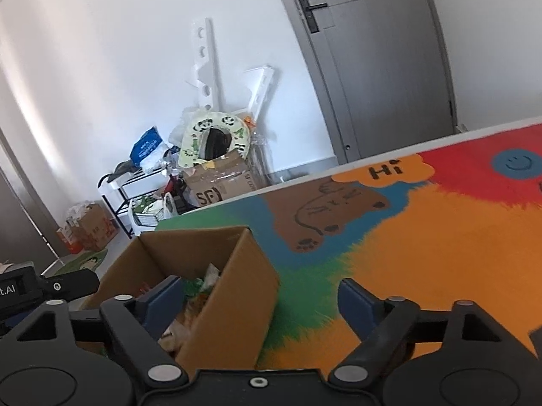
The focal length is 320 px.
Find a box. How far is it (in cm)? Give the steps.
Pixel: (224, 178)
Opposite edges: (190, 190), (250, 168)
Span in the image = √((250 - 190)² + (190 - 168)²) = 64 px
Physical span ≈ 37.9 cm
Depth = focal length × physical span / span in the image = 320 × 37.9 / 64 = 189.5 cm
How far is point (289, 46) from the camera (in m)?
1.64
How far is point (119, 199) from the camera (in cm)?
221.6
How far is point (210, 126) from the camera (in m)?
1.60
